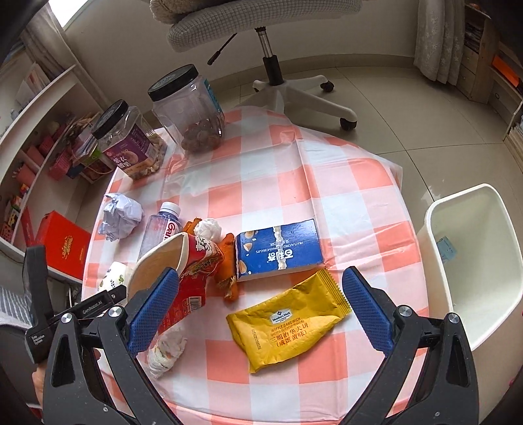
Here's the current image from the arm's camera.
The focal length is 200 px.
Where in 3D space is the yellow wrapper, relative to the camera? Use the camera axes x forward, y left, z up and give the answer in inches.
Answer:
(7.4, -0.5, -4.9)
